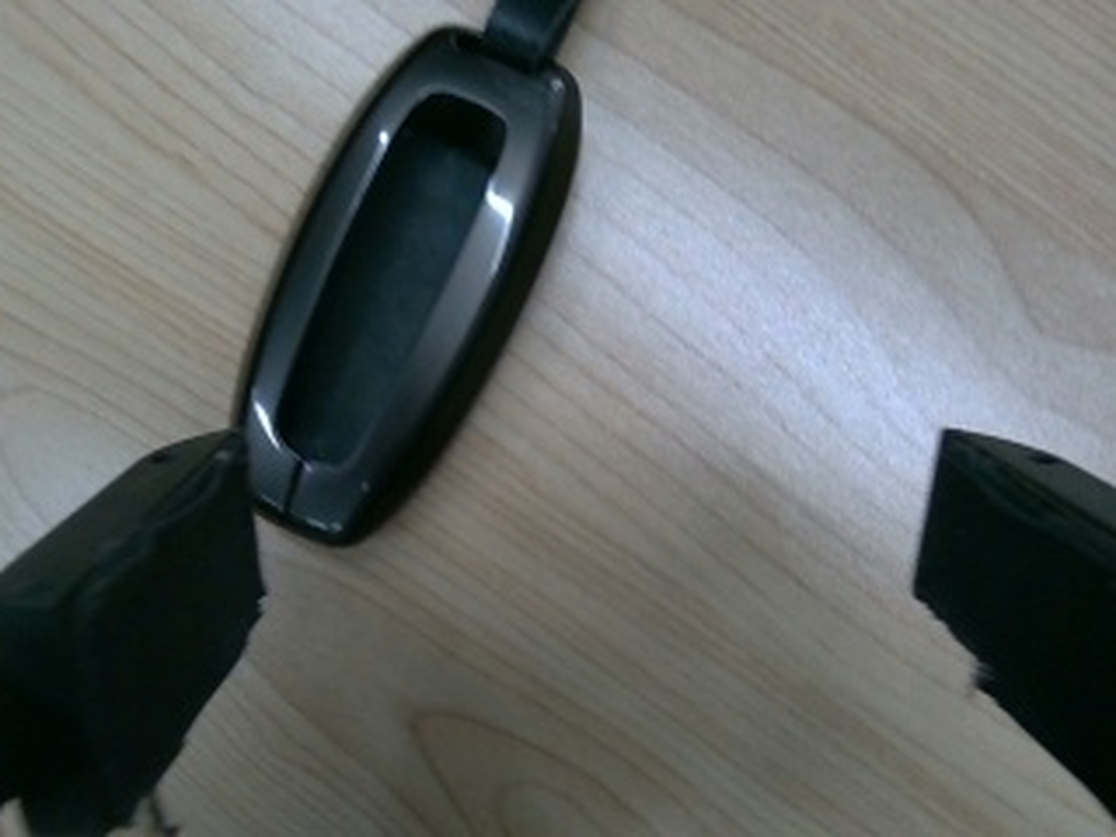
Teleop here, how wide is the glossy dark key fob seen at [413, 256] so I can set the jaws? 37 millimetres
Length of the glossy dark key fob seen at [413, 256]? 86 millimetres
